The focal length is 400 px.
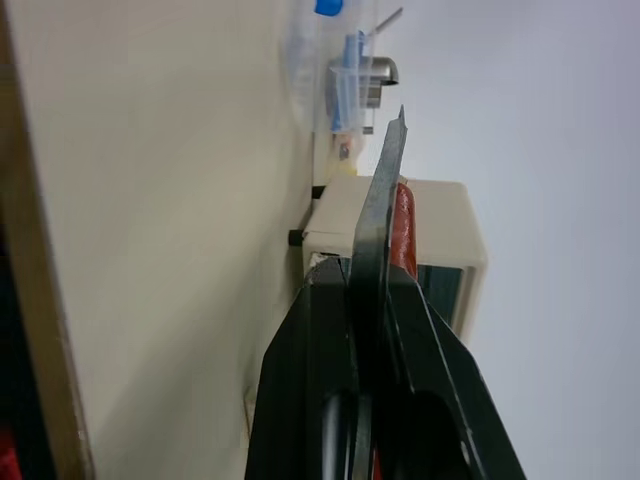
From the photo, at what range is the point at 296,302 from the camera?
0.07 m

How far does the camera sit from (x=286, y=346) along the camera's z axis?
0.07 m

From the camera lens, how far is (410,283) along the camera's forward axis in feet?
0.24

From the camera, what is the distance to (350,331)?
0.06 m

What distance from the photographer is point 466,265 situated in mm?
353

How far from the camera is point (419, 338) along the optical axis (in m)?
0.06

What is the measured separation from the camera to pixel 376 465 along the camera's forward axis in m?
0.07

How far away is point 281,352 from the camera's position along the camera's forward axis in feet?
0.21

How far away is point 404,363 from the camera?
58 mm
